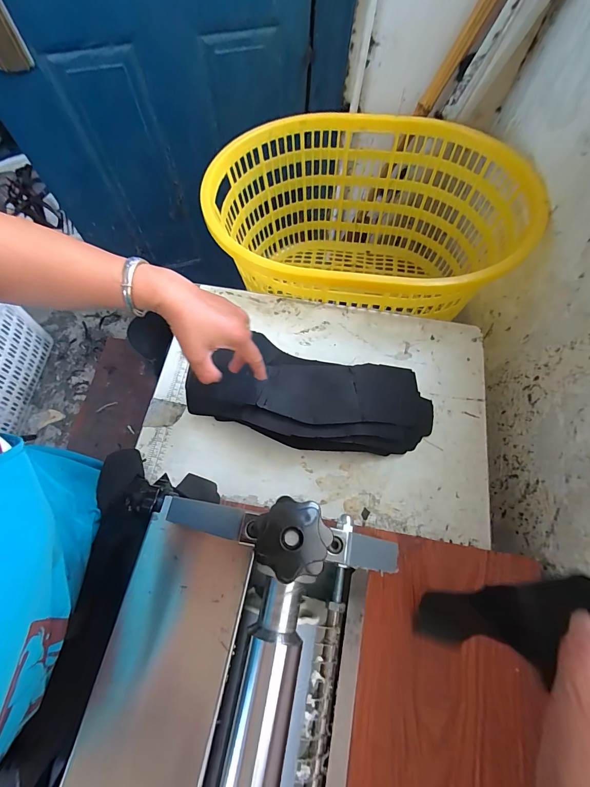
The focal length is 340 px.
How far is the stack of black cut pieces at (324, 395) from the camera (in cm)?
52.7
